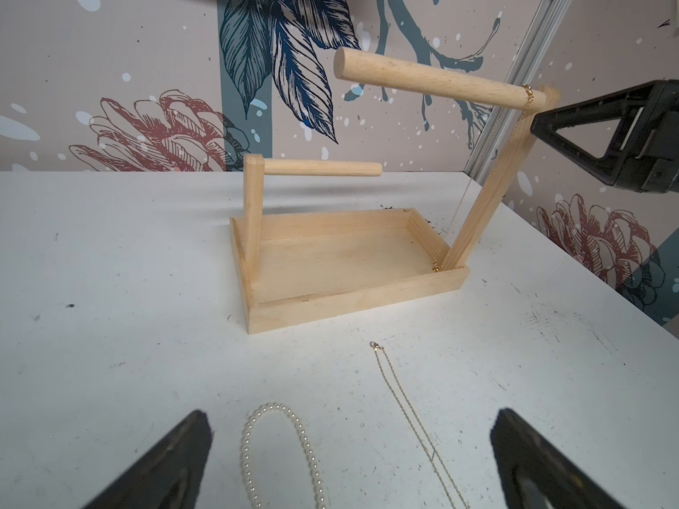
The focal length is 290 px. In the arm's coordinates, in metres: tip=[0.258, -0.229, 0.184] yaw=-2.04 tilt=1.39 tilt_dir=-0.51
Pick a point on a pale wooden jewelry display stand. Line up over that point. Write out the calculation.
Pale wooden jewelry display stand: pixel (318, 264)
Spot straight below the gripper: below the picture
Offset right in the picture ~ -0.006 m
Offset up in the picture ~ 0.271 m
Picture right, in the arm's axes = (cos(yaw), sin(yaw)) = (cos(-2.04), sin(-2.04)) = (-0.452, -0.892)
Picture up, in the arm's axes = (-sin(yaw), cos(yaw)) = (0.892, -0.452)
Move = offset right * picture right + offset up * picture up = -0.006 * (-0.452, -0.892) + 0.271 * (0.892, -0.452) = (0.244, -0.117) m
Target = tip + move = (0.258, -0.229) + (0.244, -0.117) = (0.502, -0.346) m
Distance to move = sqrt(0.244**2 + (-0.117)**2) = 0.271 m
Lined up before the move (within 0.02 m)? 0.271 >= 0.02, so no
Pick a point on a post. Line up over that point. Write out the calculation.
Post: pixel (522, 139)
Spot straight below the gripper: below the picture
Offset right in the picture ~ 0.175 m
Offset up in the picture ~ 0.268 m
Picture right, in the arm's axes = (cos(yaw), sin(yaw)) = (cos(-2.04), sin(-2.04)) = (-0.452, -0.892)
Picture up, in the arm's axes = (-sin(yaw), cos(yaw)) = (0.892, -0.452)
Move = offset right * picture right + offset up * picture up = 0.175 * (-0.452, -0.892) + 0.268 * (0.892, -0.452) = (0.160, -0.277) m
Target = tip + move = (0.258, -0.229) + (0.160, -0.277) = (0.418, -0.506) m
Distance to move = sqrt(0.160**2 + (-0.277)**2) = 0.320 m
Lined up before the move (within 0.02 m)? 0.320 >= 0.02, so no
